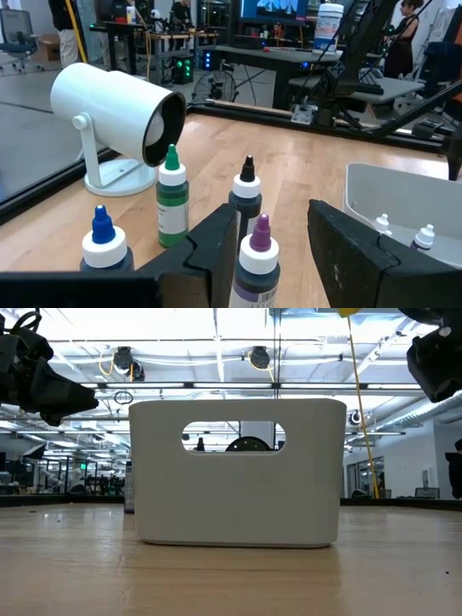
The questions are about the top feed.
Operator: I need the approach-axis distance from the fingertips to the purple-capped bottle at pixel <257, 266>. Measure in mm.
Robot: 55 millimetres
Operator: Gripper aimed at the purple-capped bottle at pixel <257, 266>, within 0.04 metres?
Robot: No
